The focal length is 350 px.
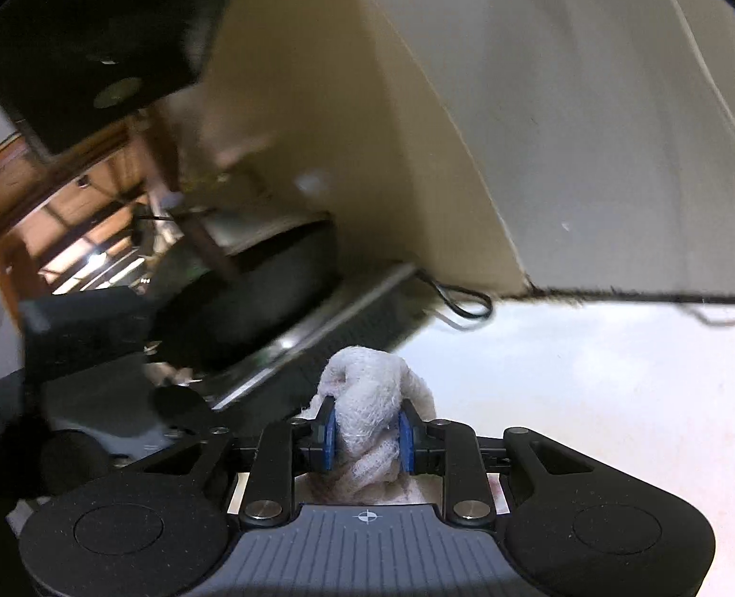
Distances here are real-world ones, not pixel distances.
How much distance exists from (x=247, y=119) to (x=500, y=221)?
54.2 centimetres

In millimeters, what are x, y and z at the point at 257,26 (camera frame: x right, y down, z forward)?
(-172, -443, 431)

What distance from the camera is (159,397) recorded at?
0.18 metres

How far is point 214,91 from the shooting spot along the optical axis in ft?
2.19

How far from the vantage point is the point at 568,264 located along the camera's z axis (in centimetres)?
31.6

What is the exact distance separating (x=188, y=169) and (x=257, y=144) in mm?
593

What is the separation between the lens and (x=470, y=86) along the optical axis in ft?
0.93

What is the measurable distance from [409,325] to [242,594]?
43.9cm

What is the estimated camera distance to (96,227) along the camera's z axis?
3089 millimetres

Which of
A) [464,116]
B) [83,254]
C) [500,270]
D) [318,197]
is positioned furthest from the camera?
[83,254]

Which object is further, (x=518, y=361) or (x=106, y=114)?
(x=106, y=114)

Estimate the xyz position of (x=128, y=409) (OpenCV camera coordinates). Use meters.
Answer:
(-0.131, 0.059, 0.156)

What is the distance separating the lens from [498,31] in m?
0.22

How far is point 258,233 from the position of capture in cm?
33.7

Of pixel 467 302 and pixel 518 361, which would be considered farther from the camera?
pixel 467 302

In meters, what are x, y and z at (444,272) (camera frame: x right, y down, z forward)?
(0.102, -0.035, 0.466)

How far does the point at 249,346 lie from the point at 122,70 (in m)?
0.73

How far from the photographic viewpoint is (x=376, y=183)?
0.47 m

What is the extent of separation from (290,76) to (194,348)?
0.41 m

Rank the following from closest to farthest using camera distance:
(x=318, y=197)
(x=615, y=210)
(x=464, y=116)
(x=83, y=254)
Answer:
(x=615, y=210), (x=464, y=116), (x=318, y=197), (x=83, y=254)

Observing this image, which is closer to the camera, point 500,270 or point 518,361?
point 518,361

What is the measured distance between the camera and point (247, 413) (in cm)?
33.9

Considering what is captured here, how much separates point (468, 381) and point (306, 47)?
46.3 cm
